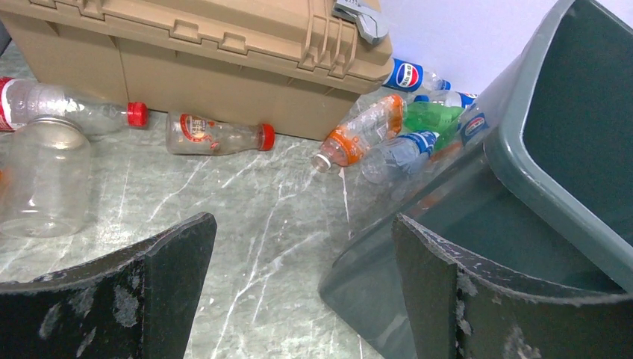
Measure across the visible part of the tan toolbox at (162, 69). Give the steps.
Physical span ≈ 43.9 cm
Opposite edges: (32, 69), (390, 69)
Span in pixels = 390 − 32 = 358 px
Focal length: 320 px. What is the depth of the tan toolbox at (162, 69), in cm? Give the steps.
Distance from the camera = focal length × physical span / span in pixels = 320 × 43.9 / 358 = 39.2 cm
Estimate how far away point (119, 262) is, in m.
0.087
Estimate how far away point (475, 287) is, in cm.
7.2
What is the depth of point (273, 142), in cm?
49.4
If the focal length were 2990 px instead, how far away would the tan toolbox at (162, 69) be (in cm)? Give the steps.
Distance from the camera = focal length × physical span / span in pixels = 2990 × 43.9 / 358 = 366.7 cm
